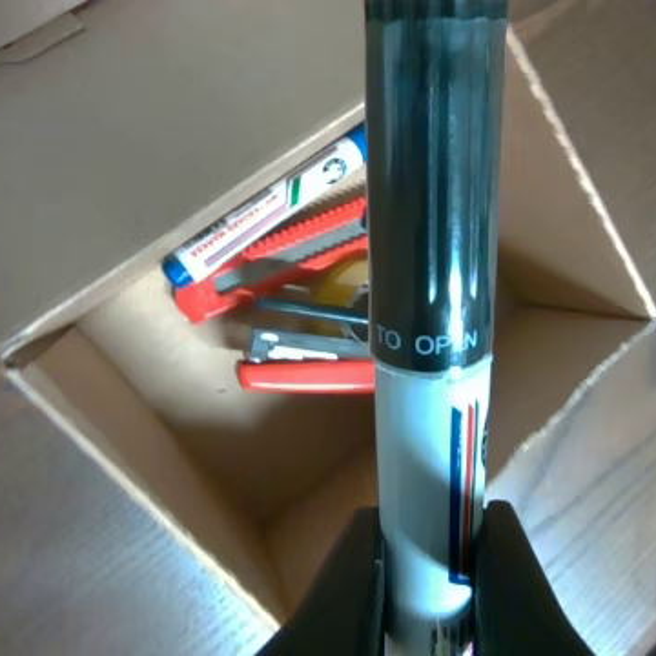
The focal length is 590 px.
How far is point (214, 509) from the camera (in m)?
0.237
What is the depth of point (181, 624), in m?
0.281
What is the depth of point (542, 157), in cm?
23.1
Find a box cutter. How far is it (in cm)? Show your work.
Location: (308, 246)
Endpoints: (265, 237), (284, 283)
Apparent size = √((284 - 265)² + (283 - 237)²) = 50 px
Actual size ≈ 2.2 cm
Distance from the camera = focal length × actual size / apparent size = 590 × 2.2 / 50 = 26.0 cm
